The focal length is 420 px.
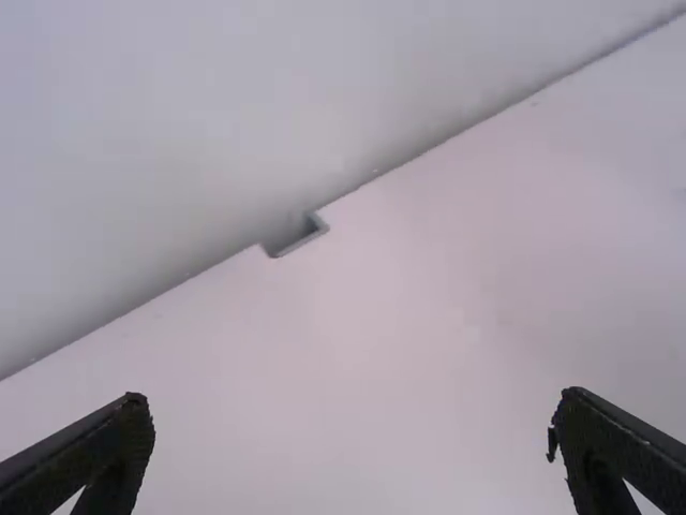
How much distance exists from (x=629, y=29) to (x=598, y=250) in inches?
17.67

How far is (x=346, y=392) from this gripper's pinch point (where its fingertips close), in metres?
0.226

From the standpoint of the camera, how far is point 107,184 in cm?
31.7

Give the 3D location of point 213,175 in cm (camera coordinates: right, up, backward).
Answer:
(-12.1, 7.5, -36.5)

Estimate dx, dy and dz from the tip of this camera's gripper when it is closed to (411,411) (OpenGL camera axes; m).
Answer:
(0.042, -0.073, -0.205)

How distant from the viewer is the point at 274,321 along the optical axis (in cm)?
35.6

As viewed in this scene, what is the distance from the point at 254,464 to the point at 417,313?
0.167 m

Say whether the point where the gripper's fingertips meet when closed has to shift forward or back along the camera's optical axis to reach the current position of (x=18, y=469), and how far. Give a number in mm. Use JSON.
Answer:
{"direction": "back", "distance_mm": 33}

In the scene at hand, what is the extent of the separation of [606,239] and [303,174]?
296mm

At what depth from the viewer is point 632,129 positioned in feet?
1.595

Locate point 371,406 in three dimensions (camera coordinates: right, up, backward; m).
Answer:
(0.014, -0.105, -0.304)

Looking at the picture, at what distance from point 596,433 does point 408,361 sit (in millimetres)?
250

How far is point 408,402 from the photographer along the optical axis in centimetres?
30.4

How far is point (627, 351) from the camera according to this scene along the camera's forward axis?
317 millimetres

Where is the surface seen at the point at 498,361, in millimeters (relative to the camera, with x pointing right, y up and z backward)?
(112, -76, -319)

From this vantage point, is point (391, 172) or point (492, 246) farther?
point (391, 172)

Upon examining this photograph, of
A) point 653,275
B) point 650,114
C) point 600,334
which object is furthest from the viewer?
point 650,114

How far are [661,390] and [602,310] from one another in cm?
7.0

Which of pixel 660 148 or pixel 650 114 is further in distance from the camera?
pixel 650 114

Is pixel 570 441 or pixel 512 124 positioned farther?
pixel 512 124

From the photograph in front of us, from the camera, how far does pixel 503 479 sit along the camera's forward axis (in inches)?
10.57

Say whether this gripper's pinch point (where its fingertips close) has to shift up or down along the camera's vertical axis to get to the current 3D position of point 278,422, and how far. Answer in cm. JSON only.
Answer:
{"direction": "down", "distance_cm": 8.1}

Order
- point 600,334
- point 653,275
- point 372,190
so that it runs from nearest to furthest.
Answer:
1. point 600,334
2. point 653,275
3. point 372,190

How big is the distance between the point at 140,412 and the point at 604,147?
52.7 cm

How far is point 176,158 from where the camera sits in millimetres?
336

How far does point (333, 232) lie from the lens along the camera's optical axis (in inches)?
16.35

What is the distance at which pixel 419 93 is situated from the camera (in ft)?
1.472
